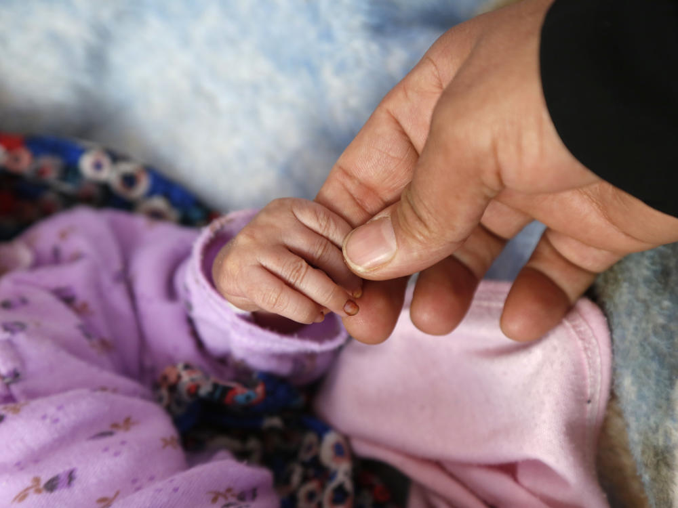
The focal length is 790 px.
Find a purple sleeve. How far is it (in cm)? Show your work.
Location: (238, 324)
Endpoints: (190, 261), (316, 377)
Span in pixels = sqrt((316 - 190)^2 + (377 - 261)^2) = 171 px
Physical span ≈ 4.7 cm
Distance from the camera = focal length * physical span / span in pixels = 790 * 4.7 / 171 = 21.7 cm
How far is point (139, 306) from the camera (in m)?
0.242
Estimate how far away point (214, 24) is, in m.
0.249
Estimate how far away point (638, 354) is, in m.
0.181
